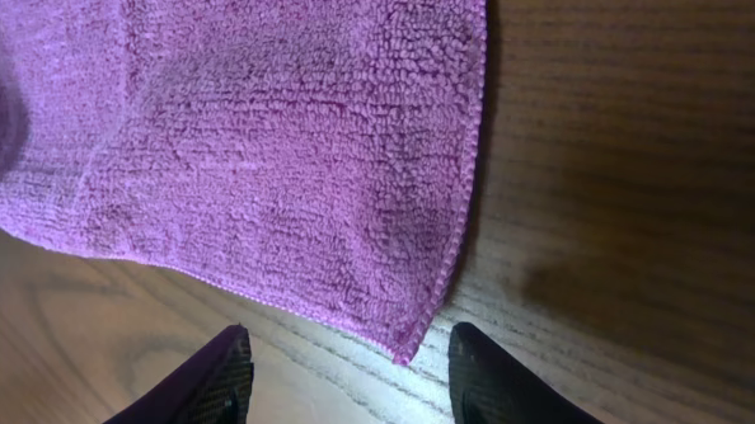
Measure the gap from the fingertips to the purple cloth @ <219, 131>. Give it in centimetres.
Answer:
8.1 centimeters from the fingertips.
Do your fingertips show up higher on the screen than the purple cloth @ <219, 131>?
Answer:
No.
